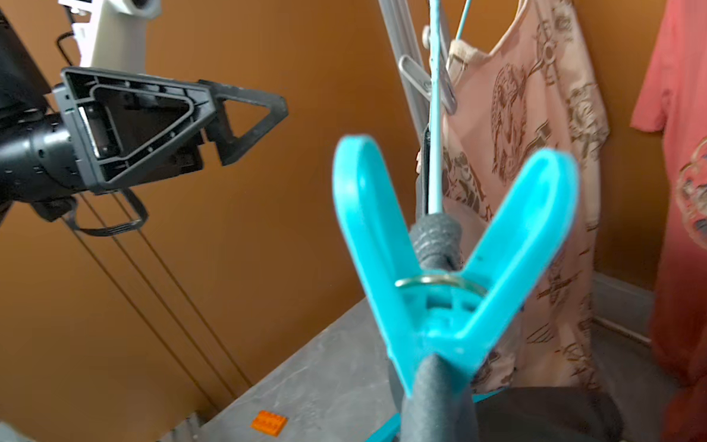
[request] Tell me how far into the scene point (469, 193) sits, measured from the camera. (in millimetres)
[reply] 404 mm
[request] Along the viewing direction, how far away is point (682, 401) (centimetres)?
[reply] 43.7 cm
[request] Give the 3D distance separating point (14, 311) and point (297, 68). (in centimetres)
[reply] 58.8 cm
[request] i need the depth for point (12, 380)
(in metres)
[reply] 0.729 m
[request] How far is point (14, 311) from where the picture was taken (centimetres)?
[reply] 70.9 cm
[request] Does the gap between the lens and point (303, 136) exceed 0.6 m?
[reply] yes
